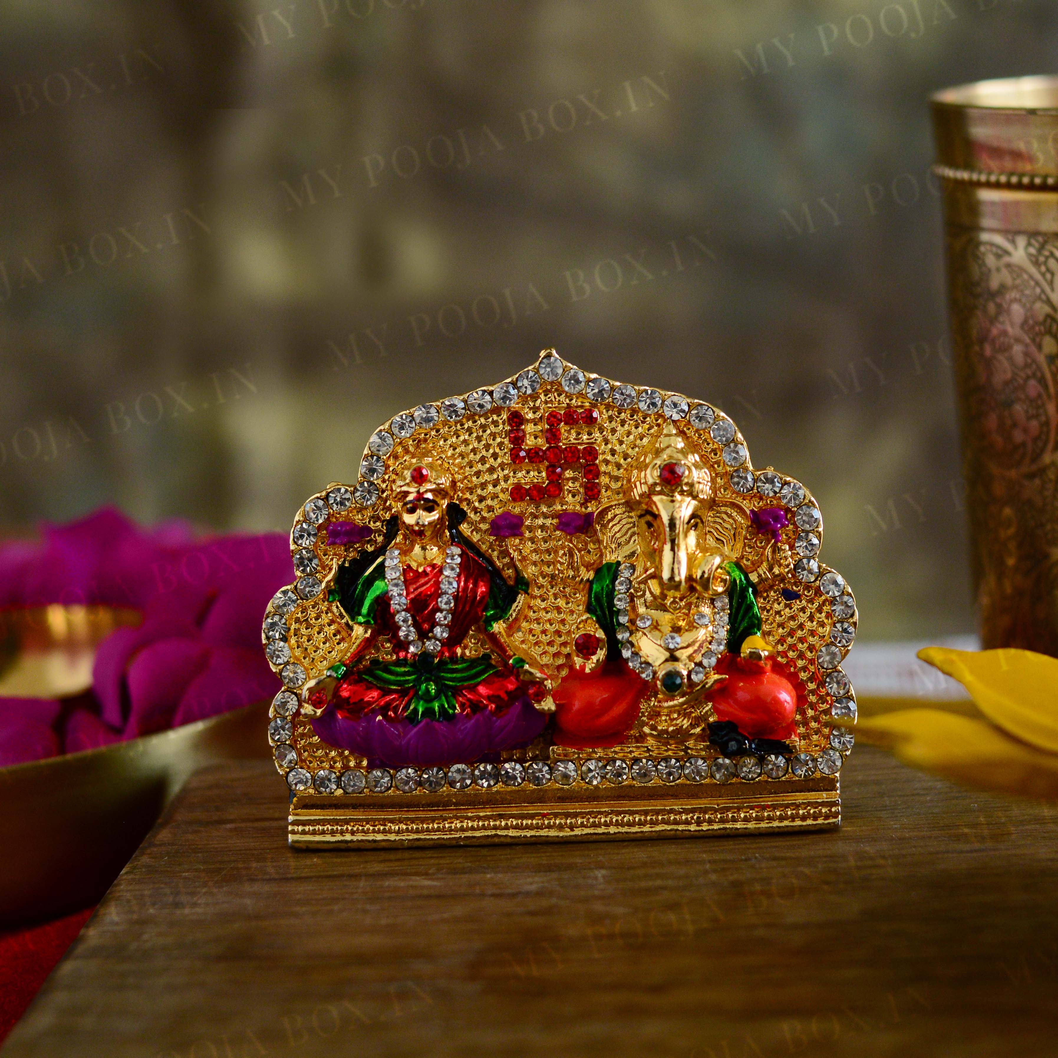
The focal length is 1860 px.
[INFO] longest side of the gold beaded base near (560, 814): 6.5 cm
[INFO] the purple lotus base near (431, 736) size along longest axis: 2.6 cm
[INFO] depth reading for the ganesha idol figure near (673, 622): 21.8 cm
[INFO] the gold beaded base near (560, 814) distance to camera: 22.1 cm
